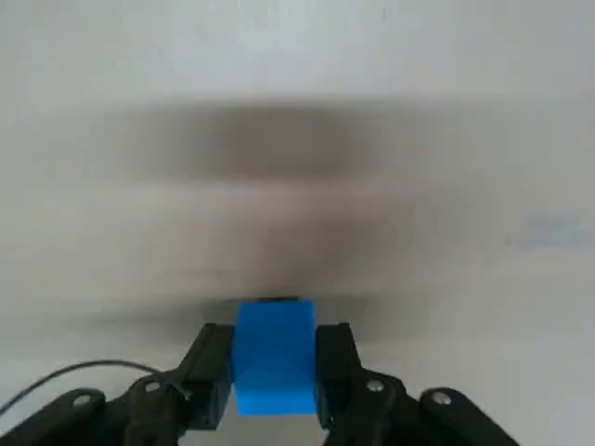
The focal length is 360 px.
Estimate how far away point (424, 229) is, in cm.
16.7
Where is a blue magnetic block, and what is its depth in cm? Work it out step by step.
Pixel: (282, 380)
Endpoints: (272, 301), (274, 415)
Span in pixels = √((274 - 272)² + (415 - 301)²) = 114 px
Real span ≈ 4.4 cm
Depth = focal length · real span / span in pixels = 360 · 4.4 / 114 = 13.9 cm
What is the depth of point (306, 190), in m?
0.158
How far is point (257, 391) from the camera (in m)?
0.129
